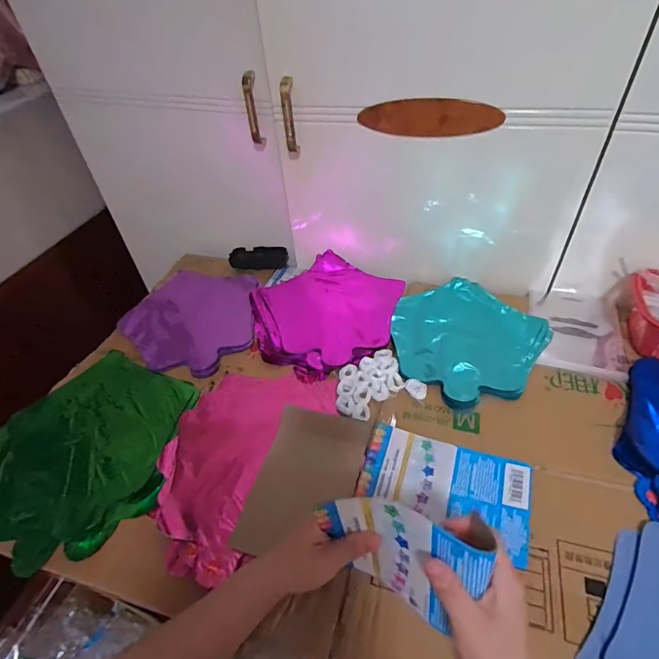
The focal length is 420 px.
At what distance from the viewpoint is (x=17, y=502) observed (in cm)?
51.0

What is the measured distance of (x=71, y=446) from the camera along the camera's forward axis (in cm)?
55.4

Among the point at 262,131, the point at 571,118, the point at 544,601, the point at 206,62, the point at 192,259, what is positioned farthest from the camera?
the point at 206,62

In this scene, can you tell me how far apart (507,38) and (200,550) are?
759mm

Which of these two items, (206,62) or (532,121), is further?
(206,62)

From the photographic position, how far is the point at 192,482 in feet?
1.65

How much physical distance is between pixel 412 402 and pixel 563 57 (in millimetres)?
521

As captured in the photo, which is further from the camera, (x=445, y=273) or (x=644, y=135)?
(x=445, y=273)

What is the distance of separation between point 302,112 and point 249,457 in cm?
49.1

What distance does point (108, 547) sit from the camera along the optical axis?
47.6cm

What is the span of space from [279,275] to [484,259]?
14.66 inches

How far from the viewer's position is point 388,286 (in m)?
0.75

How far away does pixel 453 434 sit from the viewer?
0.54 m

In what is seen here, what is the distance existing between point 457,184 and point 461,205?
35mm

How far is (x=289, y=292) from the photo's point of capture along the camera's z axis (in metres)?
0.76

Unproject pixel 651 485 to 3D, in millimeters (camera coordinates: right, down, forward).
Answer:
(362, 175, 473)

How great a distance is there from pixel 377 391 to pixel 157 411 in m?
0.30

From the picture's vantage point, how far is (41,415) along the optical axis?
59.2 cm

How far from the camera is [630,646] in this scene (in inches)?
15.16

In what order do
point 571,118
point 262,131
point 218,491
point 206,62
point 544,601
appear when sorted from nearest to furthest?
point 544,601, point 218,491, point 571,118, point 262,131, point 206,62

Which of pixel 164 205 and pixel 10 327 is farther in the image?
pixel 164 205

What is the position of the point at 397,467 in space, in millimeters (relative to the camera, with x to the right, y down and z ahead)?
(81, 164, 499)

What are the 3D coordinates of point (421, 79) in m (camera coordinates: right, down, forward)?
(0.134, -0.362, 0.611)
